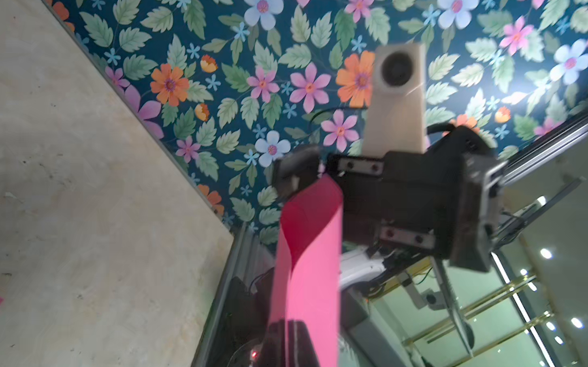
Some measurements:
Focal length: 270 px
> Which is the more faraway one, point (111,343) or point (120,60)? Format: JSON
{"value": "point (120,60)"}
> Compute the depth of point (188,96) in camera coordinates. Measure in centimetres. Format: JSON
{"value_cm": 65}
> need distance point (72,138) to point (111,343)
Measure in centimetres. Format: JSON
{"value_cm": 27}
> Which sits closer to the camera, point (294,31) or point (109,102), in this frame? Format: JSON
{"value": "point (109,102)"}
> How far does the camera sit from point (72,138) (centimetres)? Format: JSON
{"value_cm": 38}
